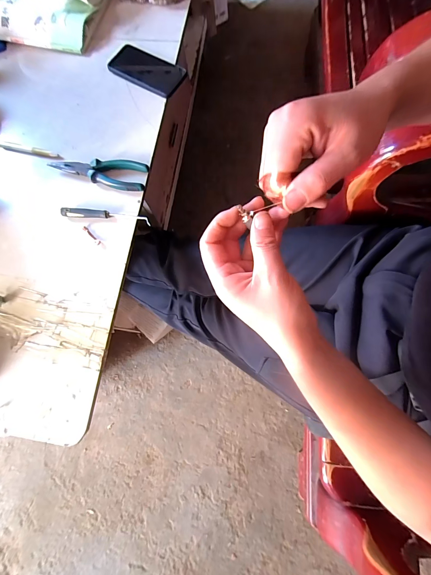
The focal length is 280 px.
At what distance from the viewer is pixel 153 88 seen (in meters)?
0.548

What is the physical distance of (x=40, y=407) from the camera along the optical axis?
419 mm

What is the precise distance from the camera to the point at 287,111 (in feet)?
0.625

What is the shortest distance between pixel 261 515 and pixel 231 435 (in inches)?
8.13

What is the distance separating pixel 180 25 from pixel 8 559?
1.351 meters

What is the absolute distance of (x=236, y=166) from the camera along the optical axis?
3.313 ft

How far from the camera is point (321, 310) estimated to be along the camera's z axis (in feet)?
1.610

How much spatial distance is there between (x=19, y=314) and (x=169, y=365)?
1.552 feet

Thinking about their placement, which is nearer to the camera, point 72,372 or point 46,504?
point 72,372

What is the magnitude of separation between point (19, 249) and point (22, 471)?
686 mm

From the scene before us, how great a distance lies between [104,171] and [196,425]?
27.27 inches

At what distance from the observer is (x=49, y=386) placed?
0.427 m

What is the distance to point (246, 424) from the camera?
798mm

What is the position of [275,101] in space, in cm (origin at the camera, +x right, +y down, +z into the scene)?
(24.4, -75.1, 111.6)

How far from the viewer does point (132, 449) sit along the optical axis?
2.618ft

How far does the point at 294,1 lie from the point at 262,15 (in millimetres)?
171

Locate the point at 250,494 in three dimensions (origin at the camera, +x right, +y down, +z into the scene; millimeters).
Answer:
(96, 563, 761)

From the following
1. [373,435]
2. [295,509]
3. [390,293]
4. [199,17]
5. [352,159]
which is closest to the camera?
[352,159]

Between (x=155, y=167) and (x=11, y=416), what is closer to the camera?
(x=11, y=416)

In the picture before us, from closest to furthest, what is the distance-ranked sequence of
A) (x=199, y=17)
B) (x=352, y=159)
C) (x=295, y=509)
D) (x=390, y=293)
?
(x=352, y=159) → (x=390, y=293) → (x=295, y=509) → (x=199, y=17)

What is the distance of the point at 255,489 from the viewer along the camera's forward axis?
76.5 centimetres

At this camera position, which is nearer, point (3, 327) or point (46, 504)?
point (3, 327)

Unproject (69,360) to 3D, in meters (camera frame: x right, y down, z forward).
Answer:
(-0.227, 0.113, 0.436)
